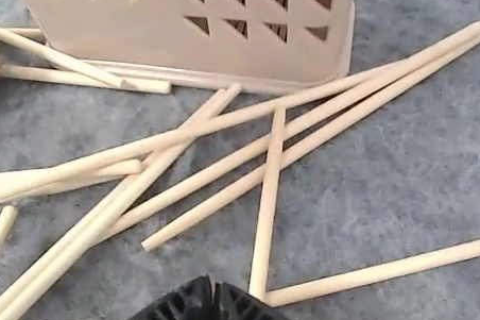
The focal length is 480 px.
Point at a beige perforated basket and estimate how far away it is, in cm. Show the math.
Position in the image: (261, 20)
Opposite edges: (38, 22), (353, 22)
Apparent span = 353 - 38 = 315 px
Real span ≈ 13.3 cm
Distance from the camera = focal length × real span / apparent span = 480 × 13.3 / 315 = 20.3 cm
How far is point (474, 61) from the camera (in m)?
0.221
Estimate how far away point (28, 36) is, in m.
0.240
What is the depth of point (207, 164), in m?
0.203
